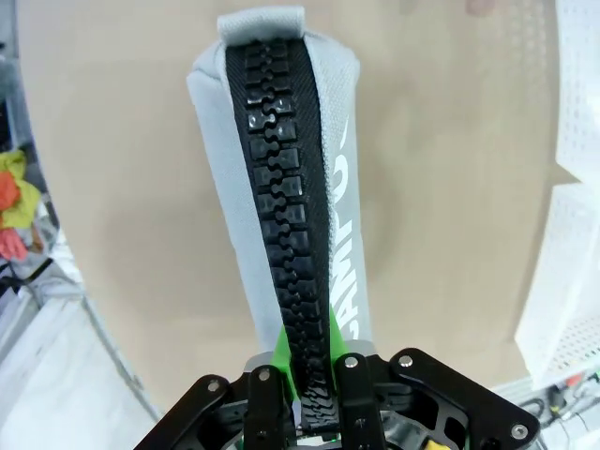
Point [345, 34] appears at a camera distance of 19 cm.
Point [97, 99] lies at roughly 21 cm from the camera.
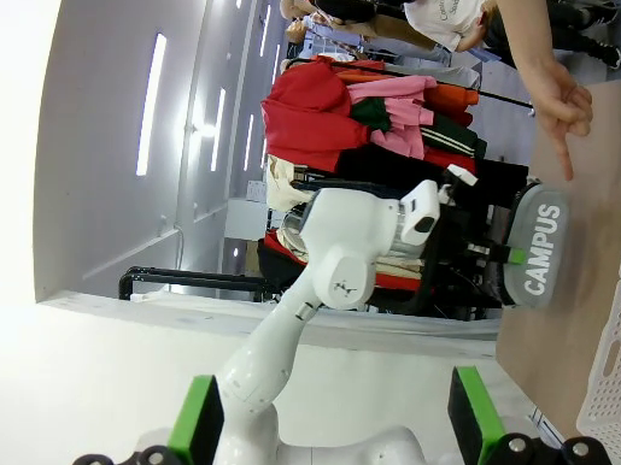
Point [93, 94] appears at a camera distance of 218 cm.
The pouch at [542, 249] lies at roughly 63 cm from the camera.
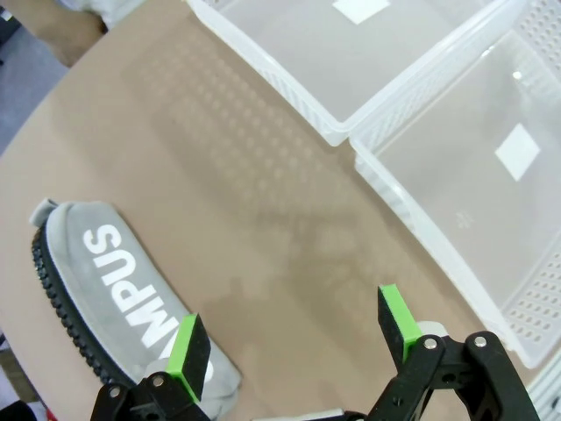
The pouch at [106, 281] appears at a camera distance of 21 cm.
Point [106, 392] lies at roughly 8 cm from the camera.
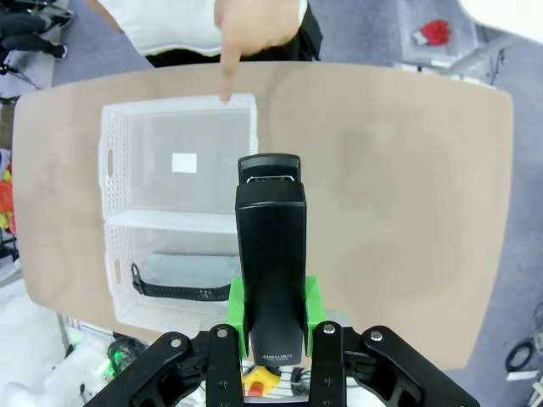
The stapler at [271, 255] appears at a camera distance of 11 cm.
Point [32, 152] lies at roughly 61 cm from the camera.
